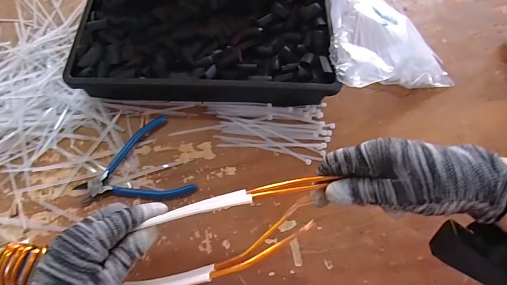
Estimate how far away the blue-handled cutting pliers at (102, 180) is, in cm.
42.5
